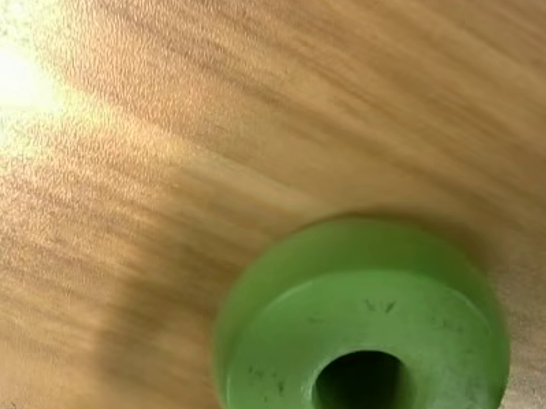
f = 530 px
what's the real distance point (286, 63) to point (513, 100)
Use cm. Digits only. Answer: 3.8
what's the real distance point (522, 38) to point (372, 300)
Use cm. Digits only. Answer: 4.8
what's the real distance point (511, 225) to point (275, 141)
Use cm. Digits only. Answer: 4.6
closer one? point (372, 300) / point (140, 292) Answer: point (372, 300)
